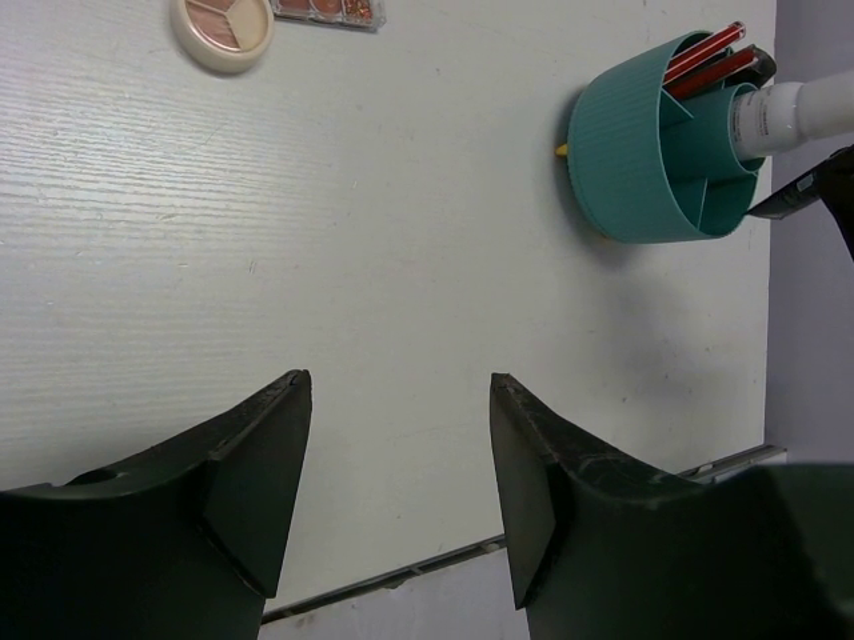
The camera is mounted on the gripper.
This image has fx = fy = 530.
Out of the round beige compact and the white bottle, the one positioned closer to the gripper's fingertips is the round beige compact.
compared to the round beige compact, the palette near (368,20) is more to the right in this shot.
The way the white bottle must go, vertically in the frame, to land at the palette is up.
